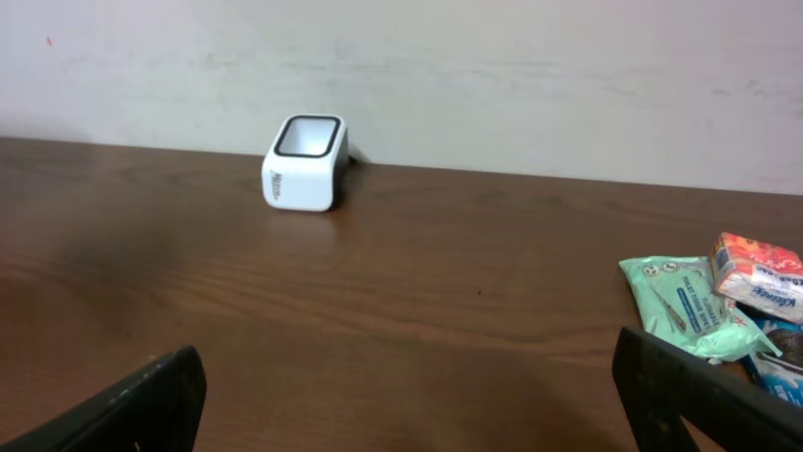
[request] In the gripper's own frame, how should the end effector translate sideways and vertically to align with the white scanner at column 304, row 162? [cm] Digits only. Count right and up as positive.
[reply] [-11.2, -6.0]
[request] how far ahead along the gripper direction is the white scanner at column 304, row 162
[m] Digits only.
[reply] 0.388
